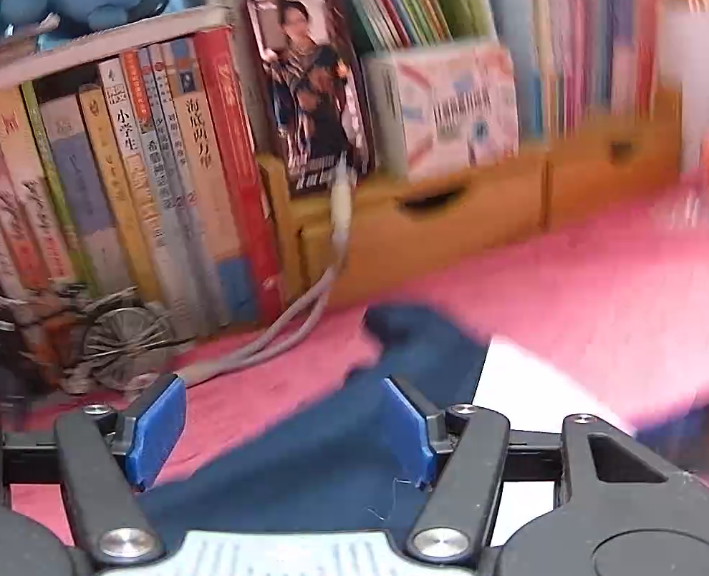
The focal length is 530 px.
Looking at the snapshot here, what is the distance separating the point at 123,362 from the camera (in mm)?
350

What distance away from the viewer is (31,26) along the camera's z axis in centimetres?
27.5

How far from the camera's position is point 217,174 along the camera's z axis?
1.205 ft

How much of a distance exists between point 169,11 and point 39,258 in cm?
20.2

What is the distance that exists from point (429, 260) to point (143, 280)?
223mm

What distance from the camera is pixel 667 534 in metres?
0.057

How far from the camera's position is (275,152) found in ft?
1.219

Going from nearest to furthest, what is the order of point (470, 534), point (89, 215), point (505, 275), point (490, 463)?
point (470, 534), point (490, 463), point (89, 215), point (505, 275)

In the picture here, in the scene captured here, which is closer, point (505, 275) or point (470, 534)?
point (470, 534)

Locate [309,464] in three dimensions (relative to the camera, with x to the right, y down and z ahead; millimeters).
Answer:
(-15, 63, 185)

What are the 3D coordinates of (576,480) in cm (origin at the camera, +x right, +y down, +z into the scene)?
(3.4, 2.9, 7.3)

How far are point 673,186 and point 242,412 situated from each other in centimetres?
47.0

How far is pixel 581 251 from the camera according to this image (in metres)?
0.413

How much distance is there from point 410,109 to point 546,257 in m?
0.159

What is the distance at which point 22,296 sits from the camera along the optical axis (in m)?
0.328

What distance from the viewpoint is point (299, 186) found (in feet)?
1.247

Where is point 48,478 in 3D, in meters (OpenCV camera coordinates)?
(-0.055, 0.036, 0.082)

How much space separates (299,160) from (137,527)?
0.340 meters

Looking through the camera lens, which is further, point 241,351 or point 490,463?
point 241,351

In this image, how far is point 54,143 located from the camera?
31.7cm

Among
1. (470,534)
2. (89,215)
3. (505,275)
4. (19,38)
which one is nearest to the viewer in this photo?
(470,534)

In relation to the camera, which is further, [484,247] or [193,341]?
[484,247]

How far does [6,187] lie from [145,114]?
0.363ft
